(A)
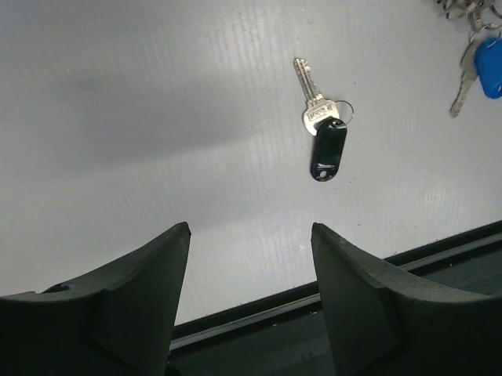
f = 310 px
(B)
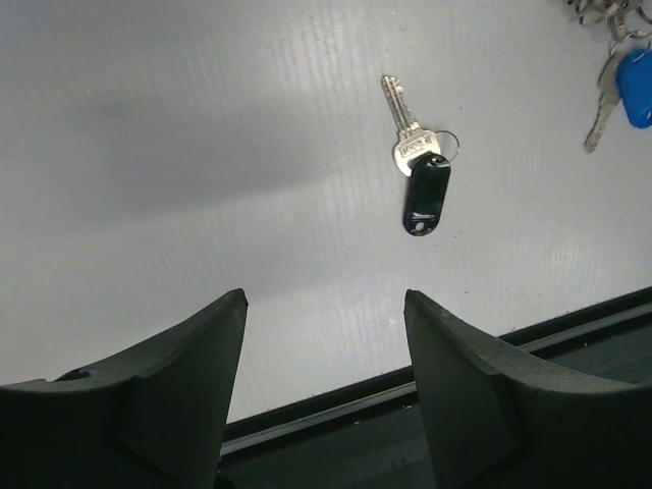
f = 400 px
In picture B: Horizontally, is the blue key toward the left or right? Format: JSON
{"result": "right"}

